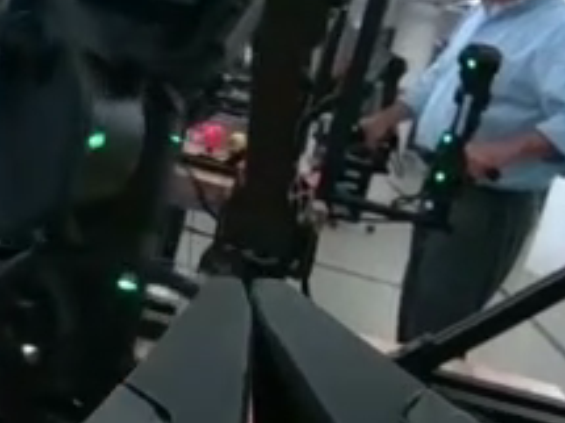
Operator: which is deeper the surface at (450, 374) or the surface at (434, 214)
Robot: surface at (434, 214)
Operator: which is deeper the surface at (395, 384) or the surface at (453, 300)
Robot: surface at (453, 300)
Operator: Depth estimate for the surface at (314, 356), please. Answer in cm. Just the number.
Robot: 8.4
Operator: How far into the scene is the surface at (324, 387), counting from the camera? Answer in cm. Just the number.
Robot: 7.7
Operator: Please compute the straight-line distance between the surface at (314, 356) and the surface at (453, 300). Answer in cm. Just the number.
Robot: 198.8
